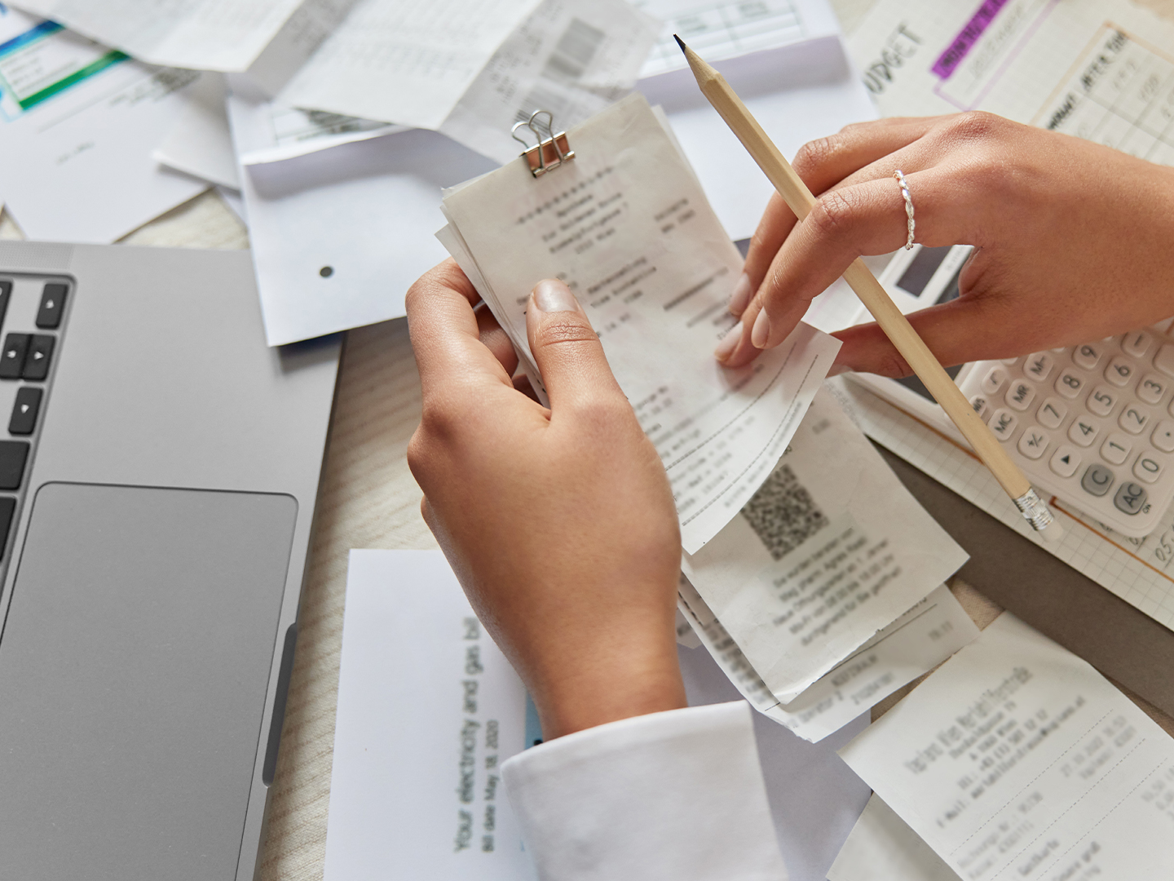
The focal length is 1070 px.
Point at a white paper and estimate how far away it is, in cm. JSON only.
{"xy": [643, 303], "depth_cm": 32.7}
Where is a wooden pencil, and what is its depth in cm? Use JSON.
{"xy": [873, 300], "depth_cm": 31.7}
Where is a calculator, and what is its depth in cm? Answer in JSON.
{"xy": [1092, 419], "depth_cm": 35.9}
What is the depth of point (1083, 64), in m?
0.41
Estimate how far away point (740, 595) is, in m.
0.33
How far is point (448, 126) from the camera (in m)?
0.37
